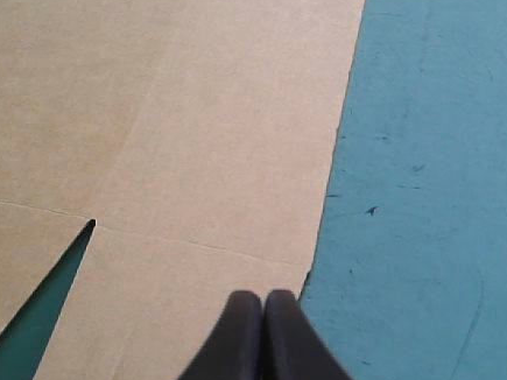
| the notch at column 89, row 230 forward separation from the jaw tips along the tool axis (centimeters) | 13.4 |
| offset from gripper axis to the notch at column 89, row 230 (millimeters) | left by 76; down by 41 |
